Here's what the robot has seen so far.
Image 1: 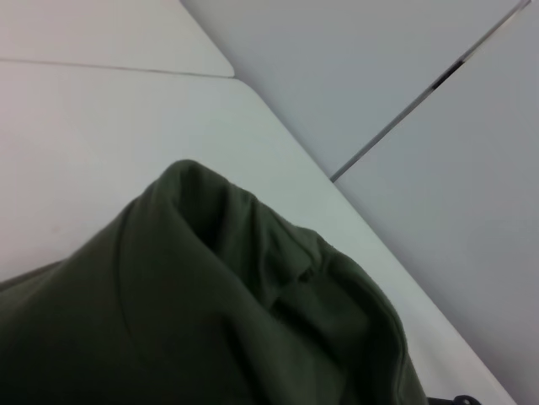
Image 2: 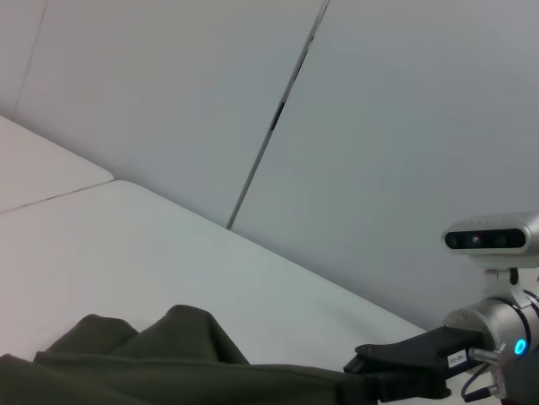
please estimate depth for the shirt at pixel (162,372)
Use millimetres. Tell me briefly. 414 mm.
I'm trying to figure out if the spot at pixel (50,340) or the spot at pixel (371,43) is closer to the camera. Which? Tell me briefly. The spot at pixel (50,340) is nearer the lens.
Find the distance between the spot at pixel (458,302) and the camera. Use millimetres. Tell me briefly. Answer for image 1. Looks like 606 mm.
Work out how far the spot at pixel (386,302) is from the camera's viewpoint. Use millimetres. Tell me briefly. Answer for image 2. Somewhere near 783 mm.
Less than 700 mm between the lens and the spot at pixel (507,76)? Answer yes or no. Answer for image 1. yes
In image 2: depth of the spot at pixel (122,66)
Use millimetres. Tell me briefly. The spot at pixel (122,66) sits about 792 mm away.
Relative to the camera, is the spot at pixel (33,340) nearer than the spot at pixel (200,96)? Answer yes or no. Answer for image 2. yes
